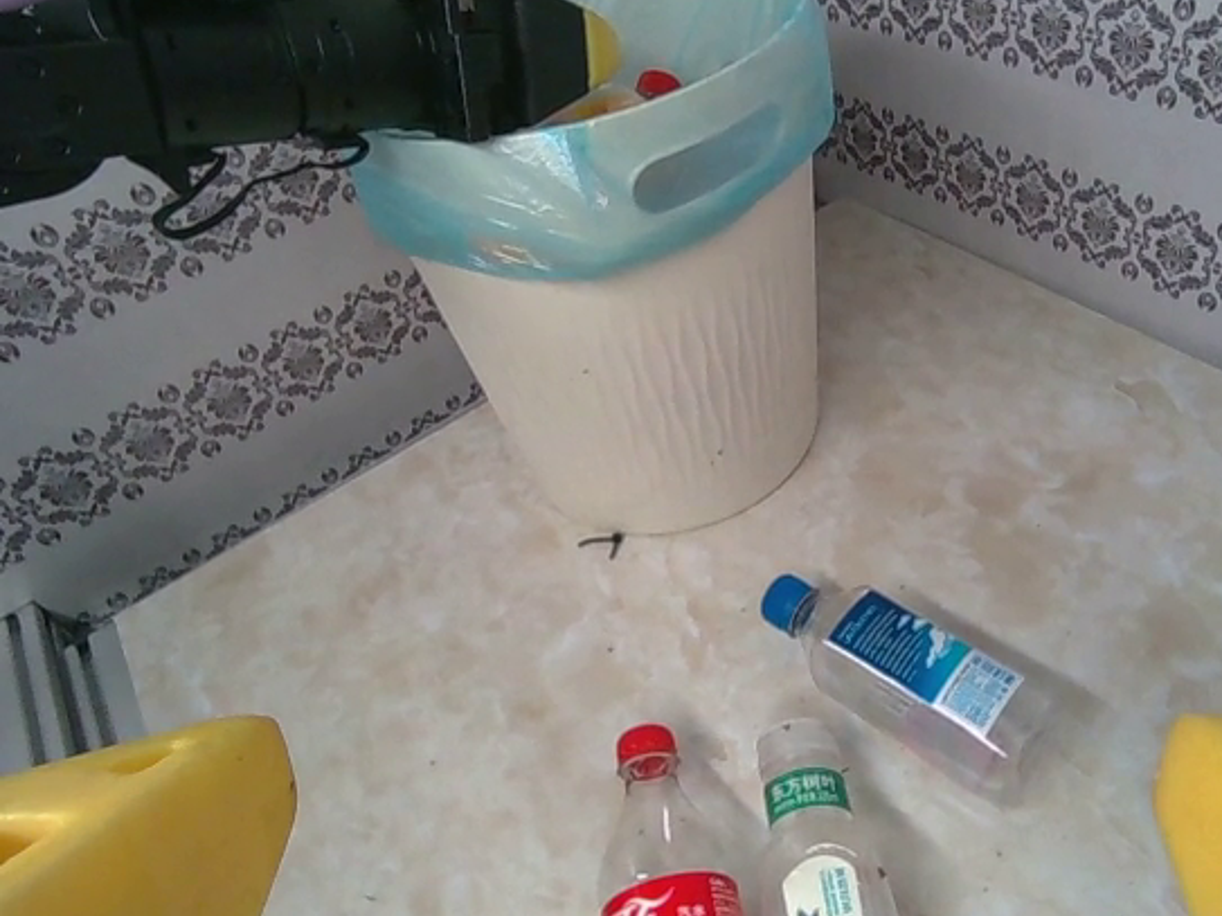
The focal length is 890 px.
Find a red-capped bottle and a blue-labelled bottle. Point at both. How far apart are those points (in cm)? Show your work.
Red-capped bottle: at (667, 894), depth ≈ 37.2 cm
Blue-labelled bottle: at (917, 674), depth ≈ 43.4 cm
Gap across the image ≈ 14.1 cm
Depth gap = 43.4 - 37.2 = 6.2 cm
Distance = √(gap across the image² + depth gap²) = √(14.1² + 6.2²) = 15.4 cm
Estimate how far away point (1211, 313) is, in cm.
61.7
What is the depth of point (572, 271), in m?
0.41
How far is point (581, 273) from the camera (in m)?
0.42
